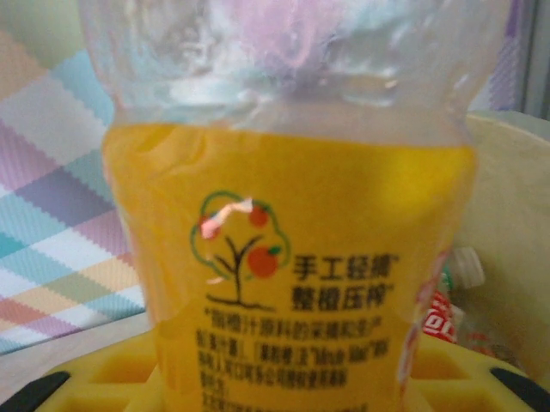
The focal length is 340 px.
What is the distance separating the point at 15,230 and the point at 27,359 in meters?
0.446

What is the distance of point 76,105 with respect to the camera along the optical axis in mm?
340

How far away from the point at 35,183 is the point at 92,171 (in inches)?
3.01

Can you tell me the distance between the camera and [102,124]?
1.181ft

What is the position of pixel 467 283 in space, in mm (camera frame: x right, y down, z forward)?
(193, 75, 328)

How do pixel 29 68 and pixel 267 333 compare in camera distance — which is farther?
pixel 29 68

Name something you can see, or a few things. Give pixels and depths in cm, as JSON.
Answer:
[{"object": "yellow-orange label", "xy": [292, 257], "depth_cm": 3.6}]

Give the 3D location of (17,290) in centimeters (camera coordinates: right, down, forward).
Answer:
(-45.4, 14.9, 59.9)

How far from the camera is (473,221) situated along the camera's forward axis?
30.1 centimetres

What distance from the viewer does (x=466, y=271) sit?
1.069 ft

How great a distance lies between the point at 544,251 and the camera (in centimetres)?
23.0

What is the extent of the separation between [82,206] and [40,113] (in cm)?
14.5

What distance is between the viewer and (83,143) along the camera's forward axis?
37.6 cm

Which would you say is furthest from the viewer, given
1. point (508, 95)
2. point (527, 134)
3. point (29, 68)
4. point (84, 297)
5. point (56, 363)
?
point (56, 363)

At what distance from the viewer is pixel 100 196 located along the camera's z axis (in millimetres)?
440

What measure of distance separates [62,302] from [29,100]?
453 millimetres

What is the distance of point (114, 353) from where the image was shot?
0.070m

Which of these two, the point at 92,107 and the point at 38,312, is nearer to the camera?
the point at 92,107
